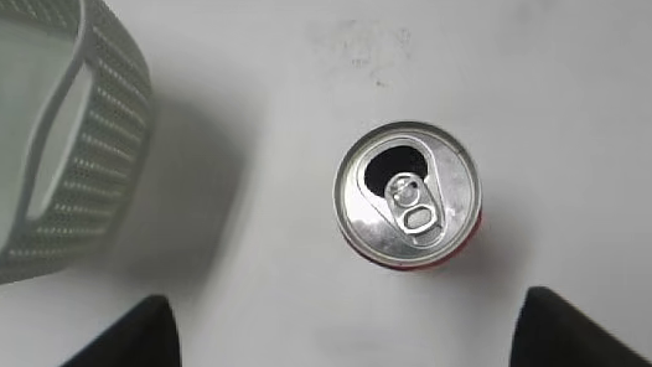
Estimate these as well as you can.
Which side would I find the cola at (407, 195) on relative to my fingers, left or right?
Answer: With the gripper as reference, the cola at (407, 195) sits to the right.
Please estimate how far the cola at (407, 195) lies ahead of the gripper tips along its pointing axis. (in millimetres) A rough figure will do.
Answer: Counting only the direction the gripper points, the cola at (407, 195) is ahead of the jaw tips by 95 millimeters.
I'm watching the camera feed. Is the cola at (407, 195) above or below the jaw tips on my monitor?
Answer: The cola at (407, 195) appears above the jaw tips in the shot.
